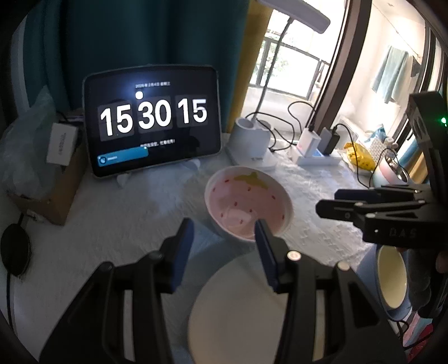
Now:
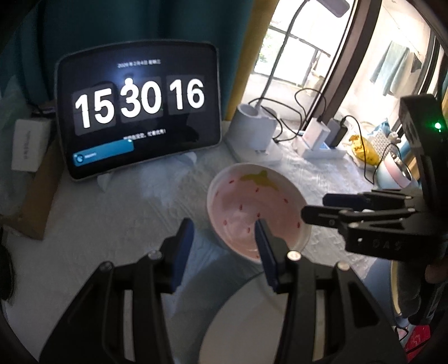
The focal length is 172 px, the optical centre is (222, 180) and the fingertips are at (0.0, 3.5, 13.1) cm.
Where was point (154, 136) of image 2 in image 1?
[165, 145]
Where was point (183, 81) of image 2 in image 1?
[189, 100]
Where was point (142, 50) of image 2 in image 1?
[155, 73]
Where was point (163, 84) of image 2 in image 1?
[172, 102]
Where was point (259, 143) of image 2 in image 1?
[255, 152]
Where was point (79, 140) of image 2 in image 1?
[103, 145]
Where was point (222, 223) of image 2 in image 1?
[219, 215]
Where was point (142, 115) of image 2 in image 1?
[156, 127]
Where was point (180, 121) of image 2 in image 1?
[185, 132]
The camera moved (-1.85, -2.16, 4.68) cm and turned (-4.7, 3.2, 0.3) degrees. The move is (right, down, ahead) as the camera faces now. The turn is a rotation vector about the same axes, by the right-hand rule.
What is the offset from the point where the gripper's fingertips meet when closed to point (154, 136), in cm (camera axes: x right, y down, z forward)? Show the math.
Same point in image 1: (165, 145)
Lens distortion: small
Corrected for the turn = (165, 145) rotated by (4.7, -3.2, -0.3) degrees = (153, 129)
Parallax in y = 129 - 136 = -7 px, too small to triangulate
Estimated depth ≈ 22.1 cm
Right of the camera ≈ -9.5 cm
Down from the camera ≈ -6.2 cm
Offset = (right, down, depth) - fingertips = (-9.5, -6.2, 22.1) - (0.0, 3.5, 13.1) = (-9.5, -9.7, 9.0) cm
Between the fingers? no
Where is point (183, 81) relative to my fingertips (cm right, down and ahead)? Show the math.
Same point in image 1: (189, 100)
Lens distortion: too large to triangulate
Estimated depth ≈ 21.4 cm
Right of the camera ≈ -5.6 cm
Down from the camera ≈ -14.3 cm
Offset = (right, down, depth) - fingertips = (-5.6, -14.3, 21.4) - (0.0, 3.5, 13.1) = (-5.6, -17.8, 8.3) cm
Between the fingers? no
